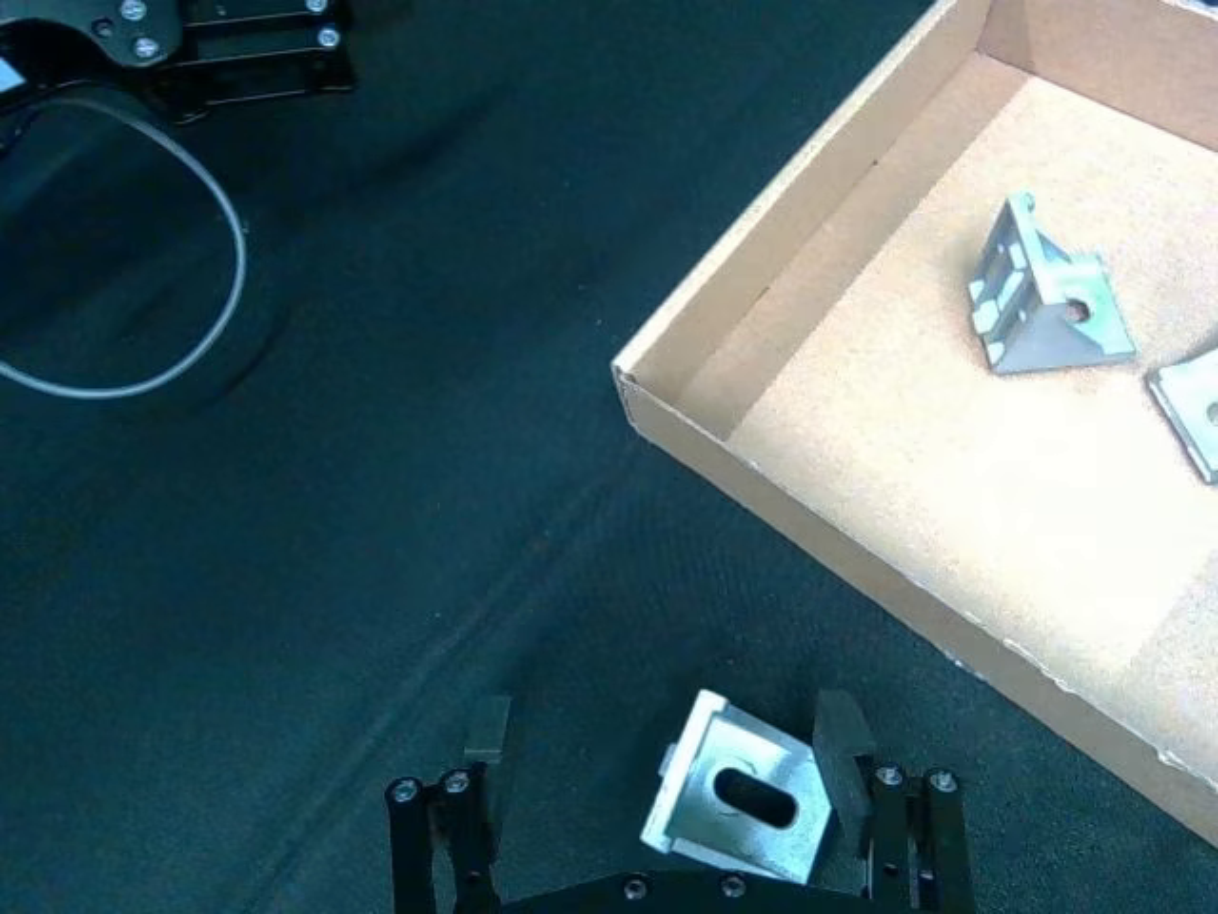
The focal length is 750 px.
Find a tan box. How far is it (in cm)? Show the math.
Position in the image: (1030, 515)
Edges: (632, 421), (1165, 421)
Apparent size = 1165 − 632 = 533 px
True size ≈ 15.6 cm
Distance from the camera = focal length × true size / apparent size = 750 × 15.6 / 533 = 22.0 cm
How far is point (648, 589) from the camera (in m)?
0.221
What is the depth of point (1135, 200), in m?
0.247
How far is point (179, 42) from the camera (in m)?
0.178
